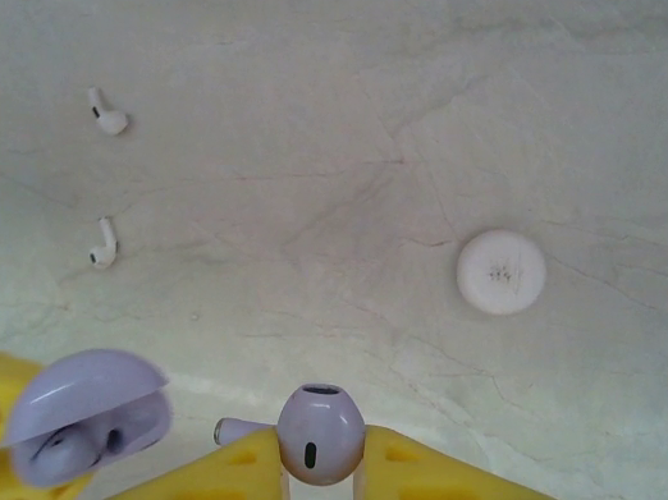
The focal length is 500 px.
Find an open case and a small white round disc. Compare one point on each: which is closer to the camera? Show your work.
Open case: at (88, 414), depth ≈ 14.7 cm
Small white round disc: at (499, 271), depth ≈ 28.0 cm
Comparison: 14.7 < 28.0
Answer: open case
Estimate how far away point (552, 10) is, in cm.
27.9
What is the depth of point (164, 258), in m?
0.320
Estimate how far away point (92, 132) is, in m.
0.314
